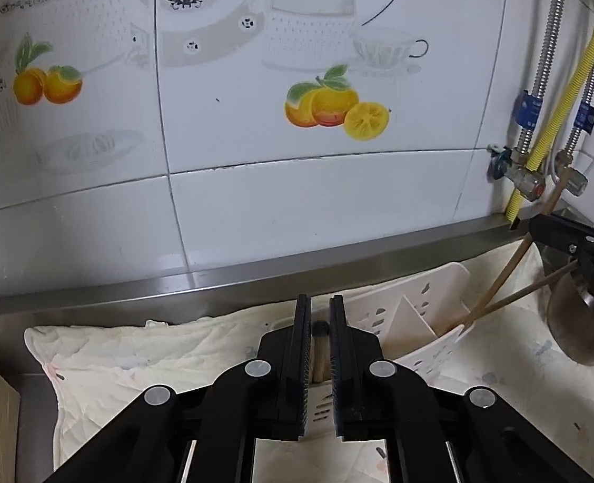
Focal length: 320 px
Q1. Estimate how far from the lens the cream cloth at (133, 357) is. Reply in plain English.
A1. Seen from the camera, the cream cloth at (133, 357) lies at a depth of 29.4 cm.

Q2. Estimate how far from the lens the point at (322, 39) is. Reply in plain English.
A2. Seen from the camera, the point at (322, 39) lies at a depth of 21.6 cm.

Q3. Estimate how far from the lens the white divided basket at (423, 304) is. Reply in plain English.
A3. Seen from the camera, the white divided basket at (423, 304) lies at a depth of 31.4 cm.

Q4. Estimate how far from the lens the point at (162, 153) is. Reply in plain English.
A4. Seen from the camera, the point at (162, 153) lies at a depth of 23.8 cm.

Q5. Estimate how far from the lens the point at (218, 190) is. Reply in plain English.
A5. Seen from the camera, the point at (218, 190) lies at a depth of 27.5 cm.

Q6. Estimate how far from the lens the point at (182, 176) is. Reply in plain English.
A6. Seen from the camera, the point at (182, 176) lies at a depth of 25.6 cm.

